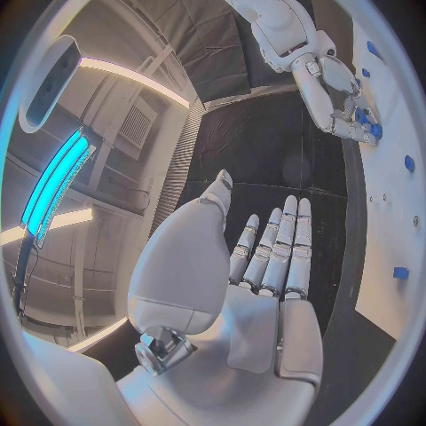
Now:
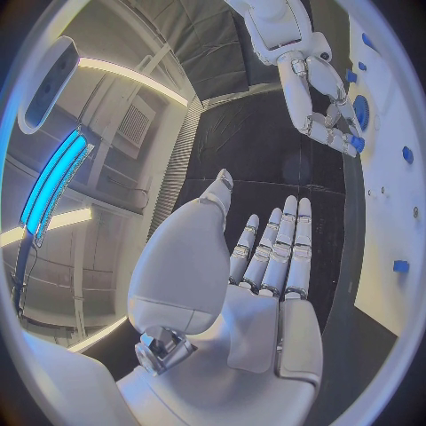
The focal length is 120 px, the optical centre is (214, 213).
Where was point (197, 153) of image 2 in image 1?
[198, 154]
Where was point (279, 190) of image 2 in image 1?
[279, 191]
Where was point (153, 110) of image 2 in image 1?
[155, 111]
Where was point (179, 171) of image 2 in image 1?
[181, 173]
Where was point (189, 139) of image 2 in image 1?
[190, 141]
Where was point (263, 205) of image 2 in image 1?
[263, 205]
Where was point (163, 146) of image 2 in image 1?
[165, 148]
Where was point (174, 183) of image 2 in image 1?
[175, 184]
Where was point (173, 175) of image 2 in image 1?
[174, 176]
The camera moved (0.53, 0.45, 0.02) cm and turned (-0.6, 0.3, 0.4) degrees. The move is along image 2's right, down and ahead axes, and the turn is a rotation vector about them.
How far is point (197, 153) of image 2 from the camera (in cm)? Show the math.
In image 1: (198, 154)
Lens distortion: too large to triangulate
Depth by eye ~ 131.2 cm
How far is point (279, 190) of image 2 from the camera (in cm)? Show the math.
In image 1: (279, 191)
Lens distortion: too large to triangulate
Depth by eye ~ 72.9 cm
